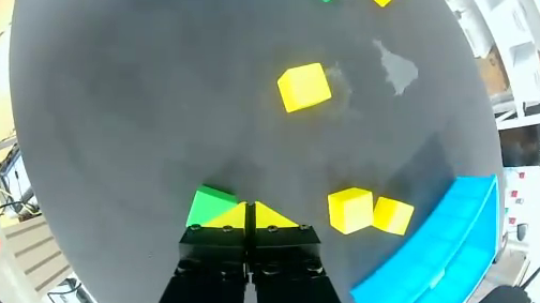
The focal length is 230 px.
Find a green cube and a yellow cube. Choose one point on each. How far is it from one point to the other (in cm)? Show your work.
Green cube: pixel (210, 205), depth ≈ 14.7 cm
Yellow cube: pixel (304, 86), depth ≈ 16.6 cm
Difference in the image plane ≈ 10.8 cm
Depth difference = 16.6 - 14.7 = 1.9 cm
Straight-line distance = √(difference in the image plane² + depth difference²) = √(10.8² + 1.9²) = 11.0 cm
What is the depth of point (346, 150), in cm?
19.4
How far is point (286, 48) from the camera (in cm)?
19.8
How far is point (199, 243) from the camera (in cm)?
7.3
